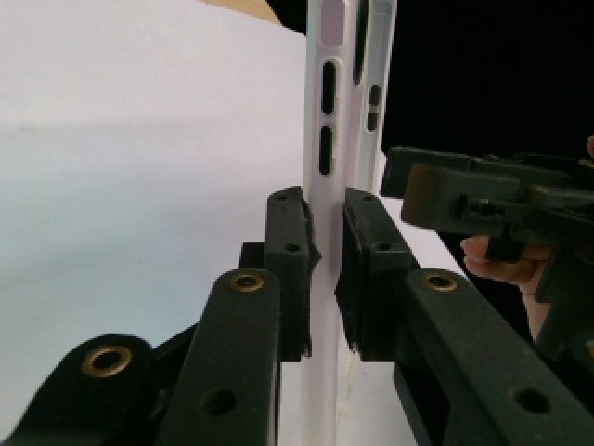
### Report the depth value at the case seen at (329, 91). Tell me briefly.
Close to 3.7 inches.

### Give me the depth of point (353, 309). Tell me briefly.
Around 3.6 inches.

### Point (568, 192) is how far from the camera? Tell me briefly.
It's about 5.8 inches away.

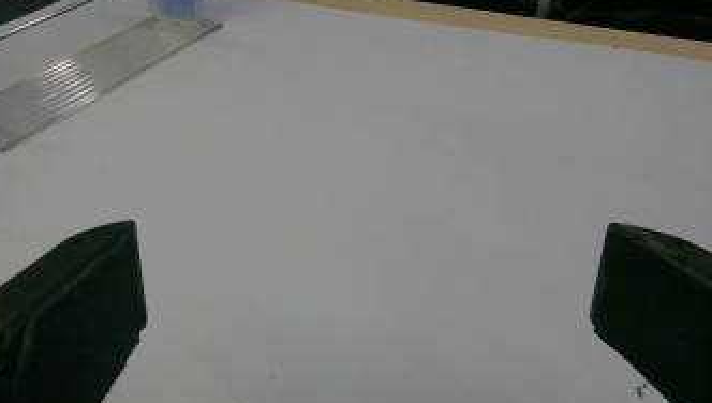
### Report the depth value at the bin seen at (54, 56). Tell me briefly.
Close to 16.4 inches.

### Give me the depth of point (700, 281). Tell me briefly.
Around 2.5 inches.

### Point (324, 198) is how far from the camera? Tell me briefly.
It's about 10.9 inches away.

